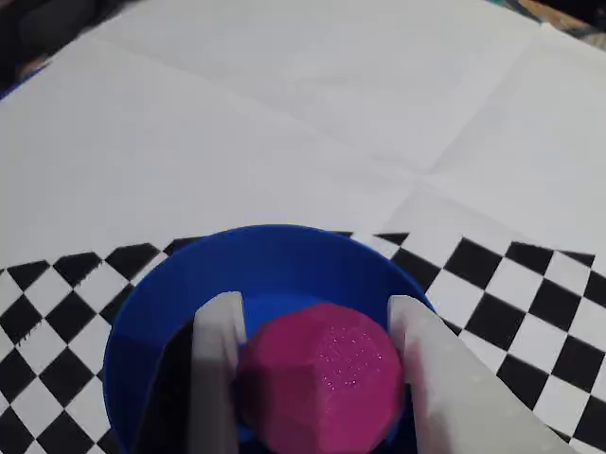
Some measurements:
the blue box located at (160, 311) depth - 0.17 metres
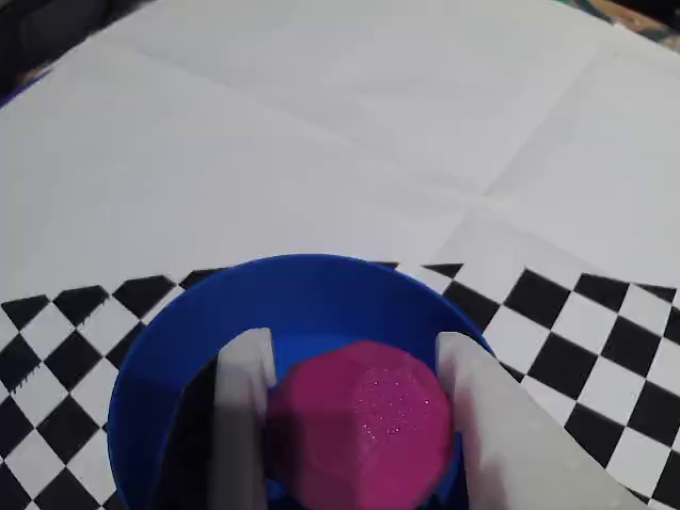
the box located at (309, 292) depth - 0.18 metres
